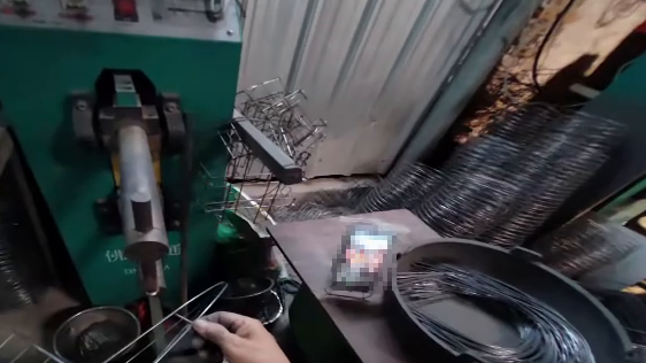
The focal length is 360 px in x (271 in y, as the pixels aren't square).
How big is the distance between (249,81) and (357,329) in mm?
1083

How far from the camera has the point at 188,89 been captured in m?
0.566

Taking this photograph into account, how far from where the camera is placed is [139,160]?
418 mm

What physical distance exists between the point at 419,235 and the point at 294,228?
0.325 metres

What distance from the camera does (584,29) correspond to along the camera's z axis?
7.022 feet

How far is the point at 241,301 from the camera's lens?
1.005m

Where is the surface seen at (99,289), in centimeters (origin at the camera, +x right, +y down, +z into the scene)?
(-58.8, 37.2, 82.7)

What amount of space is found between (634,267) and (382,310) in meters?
1.387

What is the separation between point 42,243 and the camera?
86.4cm

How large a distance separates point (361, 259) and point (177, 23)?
0.593 metres

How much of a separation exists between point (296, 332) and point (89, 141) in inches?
33.72

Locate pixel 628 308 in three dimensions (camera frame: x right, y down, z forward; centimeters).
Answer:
(98.2, 56.8, 135.0)

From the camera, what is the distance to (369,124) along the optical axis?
1.589 metres

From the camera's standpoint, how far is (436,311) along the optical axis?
0.718m

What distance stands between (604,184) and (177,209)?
4.971 feet

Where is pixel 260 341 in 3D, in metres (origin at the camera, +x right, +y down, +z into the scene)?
(-0.058, 0.205, 0.320)

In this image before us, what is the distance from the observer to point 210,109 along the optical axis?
1.942 ft

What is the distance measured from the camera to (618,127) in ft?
4.742
